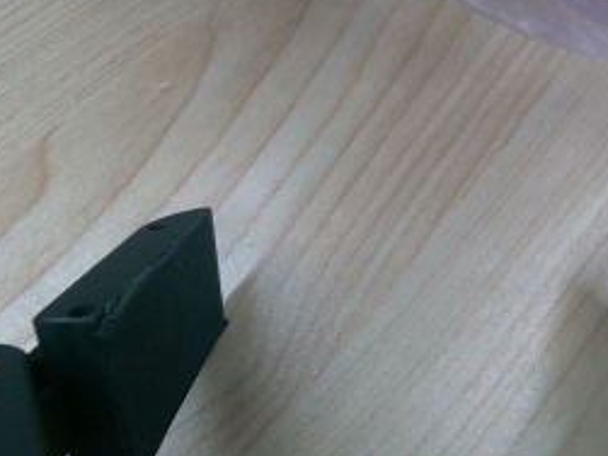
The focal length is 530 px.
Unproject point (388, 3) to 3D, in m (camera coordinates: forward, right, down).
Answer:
(0.139, 0.023, -0.060)

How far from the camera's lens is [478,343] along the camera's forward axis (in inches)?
3.79

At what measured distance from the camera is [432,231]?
10.8 centimetres

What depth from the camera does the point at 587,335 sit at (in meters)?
0.09

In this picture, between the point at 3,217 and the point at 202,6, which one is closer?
the point at 3,217

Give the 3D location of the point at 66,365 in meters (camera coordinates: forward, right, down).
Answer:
(0.066, -0.027, 0.016)

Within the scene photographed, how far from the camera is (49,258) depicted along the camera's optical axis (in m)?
0.12

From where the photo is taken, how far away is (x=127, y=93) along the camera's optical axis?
135mm

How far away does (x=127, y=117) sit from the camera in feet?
0.43

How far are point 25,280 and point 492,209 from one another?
3.82 inches

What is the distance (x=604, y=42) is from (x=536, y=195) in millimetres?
45

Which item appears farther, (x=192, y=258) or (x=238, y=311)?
(x=238, y=311)

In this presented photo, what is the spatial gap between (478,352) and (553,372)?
14mm

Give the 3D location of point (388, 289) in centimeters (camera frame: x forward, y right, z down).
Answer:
(10.3, 1.7, 1.2)

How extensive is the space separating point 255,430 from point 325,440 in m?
0.01

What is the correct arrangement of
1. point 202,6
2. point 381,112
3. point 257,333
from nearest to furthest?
1. point 257,333
2. point 381,112
3. point 202,6

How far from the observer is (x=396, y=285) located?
0.10 metres

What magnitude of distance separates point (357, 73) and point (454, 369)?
7.5cm

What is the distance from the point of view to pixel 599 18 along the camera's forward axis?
120 mm

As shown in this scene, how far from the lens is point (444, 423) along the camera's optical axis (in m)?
0.09

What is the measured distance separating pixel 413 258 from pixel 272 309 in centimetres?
3.0

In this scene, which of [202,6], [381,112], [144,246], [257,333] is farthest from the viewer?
[202,6]
